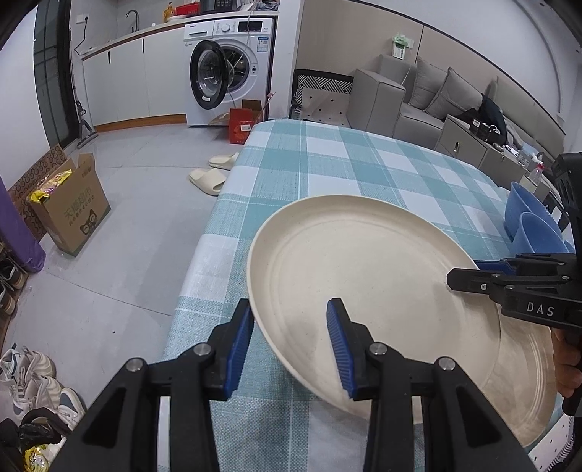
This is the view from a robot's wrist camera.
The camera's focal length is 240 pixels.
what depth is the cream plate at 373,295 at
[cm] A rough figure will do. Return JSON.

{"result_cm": 16}

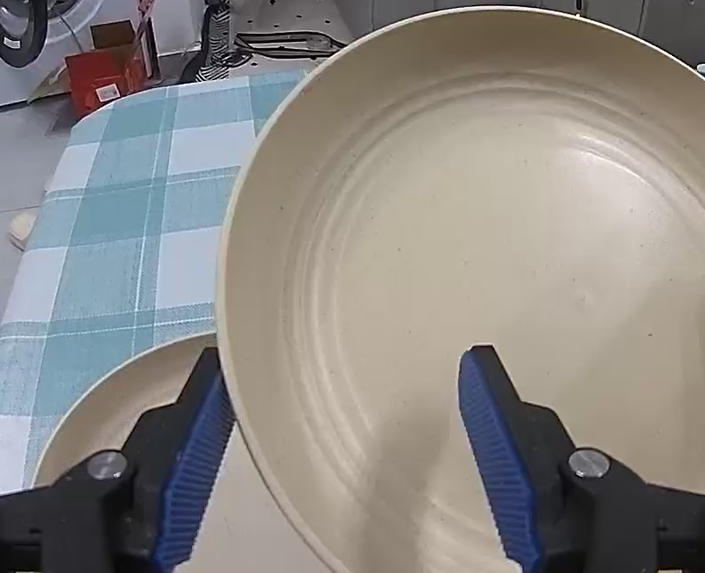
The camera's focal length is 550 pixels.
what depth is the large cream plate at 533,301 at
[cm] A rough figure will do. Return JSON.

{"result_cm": 15}

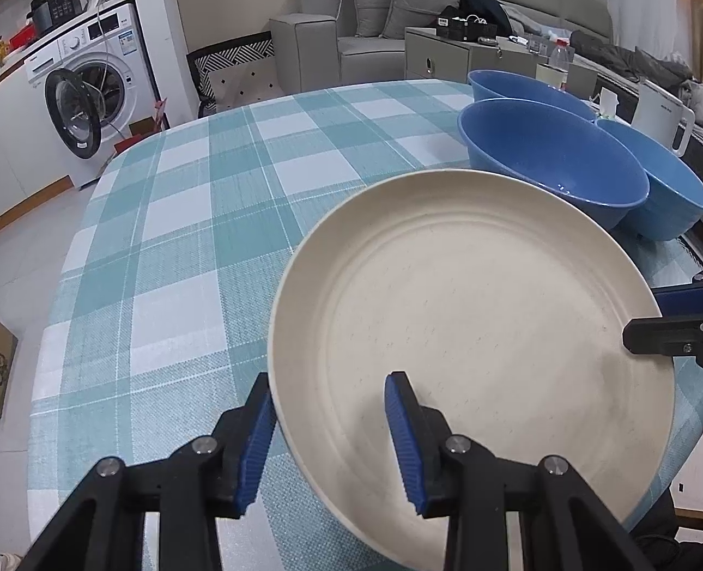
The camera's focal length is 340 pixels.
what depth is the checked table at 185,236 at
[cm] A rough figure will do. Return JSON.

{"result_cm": 28}

